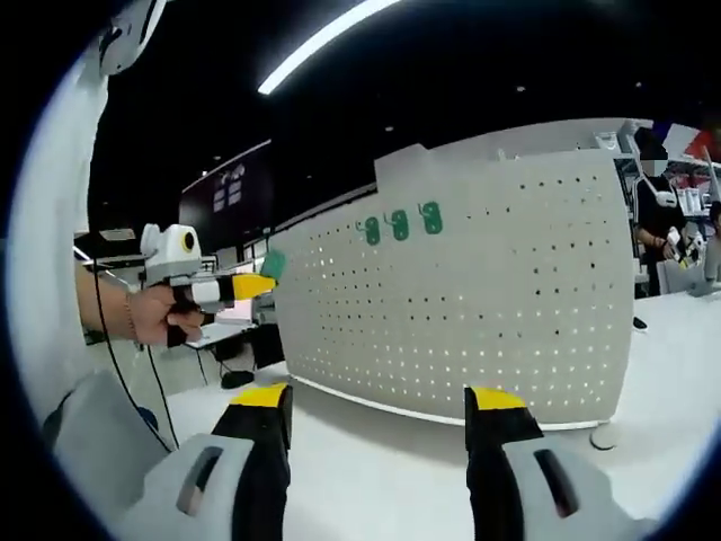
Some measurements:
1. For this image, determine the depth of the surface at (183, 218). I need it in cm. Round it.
Around 82 cm.
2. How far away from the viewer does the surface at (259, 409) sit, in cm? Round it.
It's about 8 cm away.
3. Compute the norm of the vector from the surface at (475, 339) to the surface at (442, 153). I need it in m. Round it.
Around 3.02 m.
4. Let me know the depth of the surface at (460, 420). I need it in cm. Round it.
31 cm, roughly.
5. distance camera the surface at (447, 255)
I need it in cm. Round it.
Estimated at 31 cm.
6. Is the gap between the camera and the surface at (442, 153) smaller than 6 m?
yes
